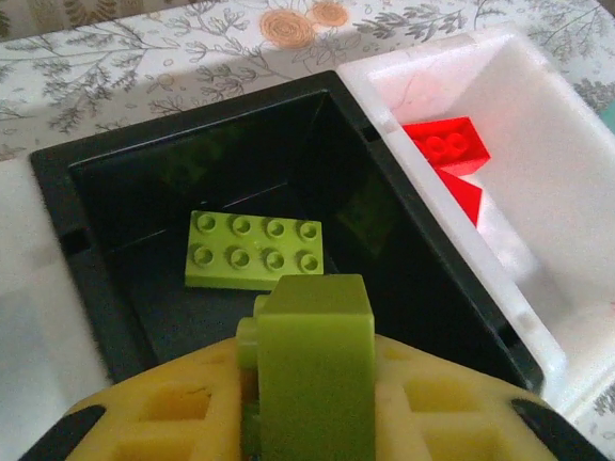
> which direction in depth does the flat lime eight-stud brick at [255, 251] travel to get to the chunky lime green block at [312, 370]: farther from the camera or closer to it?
closer
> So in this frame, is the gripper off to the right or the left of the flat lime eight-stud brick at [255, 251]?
right
